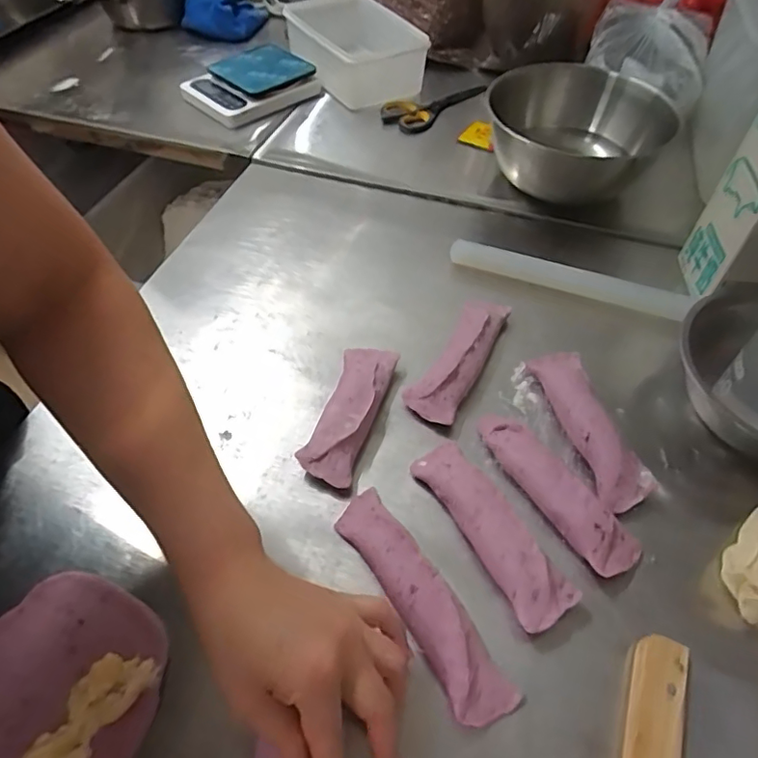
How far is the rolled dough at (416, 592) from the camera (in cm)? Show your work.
Edges: (351, 500), (497, 719)
Physical size parallel to the image plane ≈ 18.3 cm
Size in pixels = √((497 - 351)² + (719 - 500)²) = 263 px
Focal length ≈ 540 px
Depth = focal length × physical size / size in pixels = 540 × 18.3 / 263 = 37.6 cm
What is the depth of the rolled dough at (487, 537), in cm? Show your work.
Edges: (427, 454), (558, 619)
Physical size parallel to the image plane ≈ 15.8 cm
Size in pixels = √((558 - 427)² + (619 - 454)²) = 211 px
Depth = focal length × physical size / size in pixels = 540 × 15.8 / 211 = 40.4 cm
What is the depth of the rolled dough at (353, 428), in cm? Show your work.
Edges: (370, 348), (320, 480)
Physical size parallel to the image plane ≈ 12.3 cm
Size in pixels = √((370 - 320)² + (480 - 348)²) = 141 px
Depth = focal length × physical size / size in pixels = 540 × 12.3 / 141 = 47.1 cm
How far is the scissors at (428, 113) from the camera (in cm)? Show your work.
Edges: (380, 110), (485, 90)
Physical size parallel to the image plane ≈ 16.2 cm
Size in pixels = √((485 - 380)² + (110 - 90)²) = 107 px
Depth = focal length × physical size / size in pixels = 540 × 16.2 / 107 = 81.8 cm
